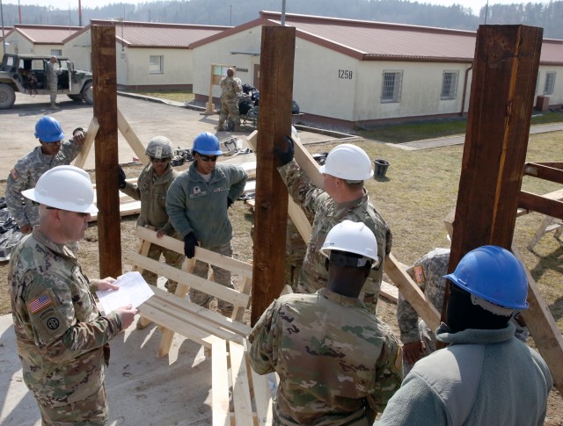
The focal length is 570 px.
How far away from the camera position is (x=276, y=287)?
3.99m

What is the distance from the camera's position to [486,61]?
234 centimetres

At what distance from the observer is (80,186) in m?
2.87

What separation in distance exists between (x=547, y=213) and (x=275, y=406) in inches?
75.4

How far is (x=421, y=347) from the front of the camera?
405cm

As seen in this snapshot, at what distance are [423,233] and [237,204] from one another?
3.15 meters

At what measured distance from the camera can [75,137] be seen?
536 centimetres

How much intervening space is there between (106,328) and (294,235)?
246cm

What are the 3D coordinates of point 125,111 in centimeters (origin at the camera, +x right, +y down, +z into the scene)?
(-592, -383, 2167)

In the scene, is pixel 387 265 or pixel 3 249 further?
pixel 3 249

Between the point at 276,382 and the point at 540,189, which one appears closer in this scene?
the point at 276,382

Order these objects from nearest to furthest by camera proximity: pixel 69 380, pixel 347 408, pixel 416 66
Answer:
pixel 347 408, pixel 69 380, pixel 416 66

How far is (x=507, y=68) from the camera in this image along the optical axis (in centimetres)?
230

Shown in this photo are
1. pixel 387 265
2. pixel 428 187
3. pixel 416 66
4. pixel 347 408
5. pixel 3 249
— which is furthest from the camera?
pixel 416 66

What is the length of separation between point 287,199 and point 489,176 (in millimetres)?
1623

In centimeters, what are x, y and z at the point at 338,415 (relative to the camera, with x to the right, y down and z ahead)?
(24, 86, 241)

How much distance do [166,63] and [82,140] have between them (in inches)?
1078

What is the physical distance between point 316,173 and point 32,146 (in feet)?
40.5

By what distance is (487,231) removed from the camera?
2492mm

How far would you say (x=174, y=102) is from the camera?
25453 millimetres

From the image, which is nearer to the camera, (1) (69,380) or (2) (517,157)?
(2) (517,157)

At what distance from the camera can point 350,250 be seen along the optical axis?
2.25 m

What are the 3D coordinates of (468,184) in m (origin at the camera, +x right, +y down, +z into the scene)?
(0.82, -0.12, 2.50)
